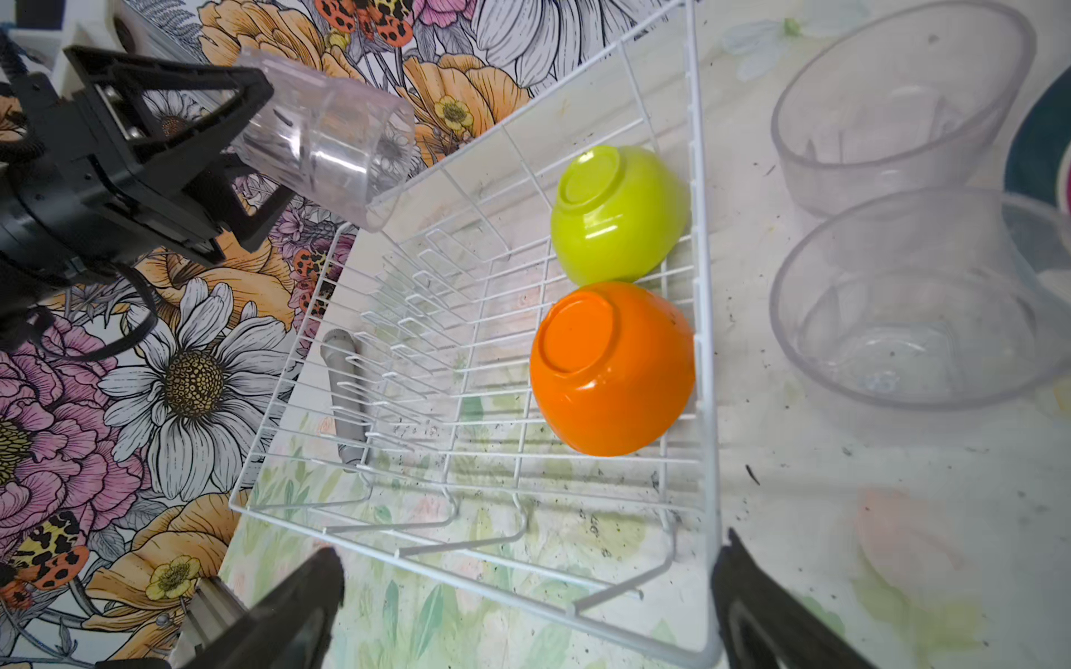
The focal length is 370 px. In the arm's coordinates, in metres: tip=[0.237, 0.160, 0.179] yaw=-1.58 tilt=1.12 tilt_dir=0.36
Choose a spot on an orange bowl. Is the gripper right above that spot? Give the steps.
Orange bowl: pixel (611, 349)
Where the gripper would land: (699, 580)
Offset right in the image ≈ -0.003 m
Offset up in the image ≈ 0.106 m
Image right, in the arm's axes = (cos(yaw), sin(yaw)) = (cos(-1.58), sin(-1.58)) = (-0.009, -1.000)
Image up, in the arm's axes = (-sin(yaw), cos(yaw)) = (1.000, -0.009)
Move = offset right · image right + offset up · image up = -0.003 · (-0.009, -1.000) + 0.106 · (1.000, -0.009) = (0.106, 0.002) m
Goal = tip + move = (0.237, 0.160) + (0.106, 0.002) = (0.343, 0.162) m
Distance to move = √(0.106² + 0.002²) = 0.106 m
Lined up (within 0.02 m)? 0.106 ≥ 0.02, so no
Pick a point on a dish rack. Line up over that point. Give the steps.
Dish rack: pixel (444, 291)
Where the gripper would land: (699, 580)
Offset right in the image ≈ -0.248 m
Offset up in the image ≈ 0.316 m
Image right, in the arm's axes = (cos(yaw), sin(yaw)) = (cos(-1.58), sin(-1.58)) = (-0.009, -1.000)
Image up, in the arm's axes = (-sin(yaw), cos(yaw)) = (1.000, -0.009)
Move = offset right · image right + offset up · image up = -0.248 · (-0.009, -1.000) + 0.316 · (1.000, -0.009) = (0.318, 0.245) m
Goal = tip + move = (0.237, 0.160) + (0.318, 0.245) = (0.555, 0.405) m
Distance to move = √(0.318² + 0.245²) = 0.401 m
Lined up already (within 0.02 m)? 0.401 ≥ 0.02, so no
